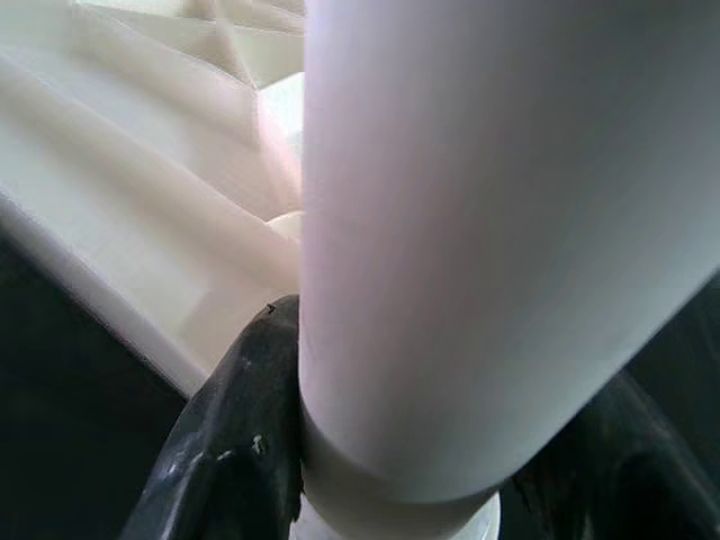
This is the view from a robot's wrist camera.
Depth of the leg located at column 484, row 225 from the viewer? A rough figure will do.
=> Looks like 5 centimetres.
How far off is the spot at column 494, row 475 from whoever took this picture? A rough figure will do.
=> 6 centimetres or so.
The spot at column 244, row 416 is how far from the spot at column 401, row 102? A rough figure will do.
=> The distance is about 4 centimetres.
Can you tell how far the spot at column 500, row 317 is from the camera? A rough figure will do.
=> That's 5 centimetres.
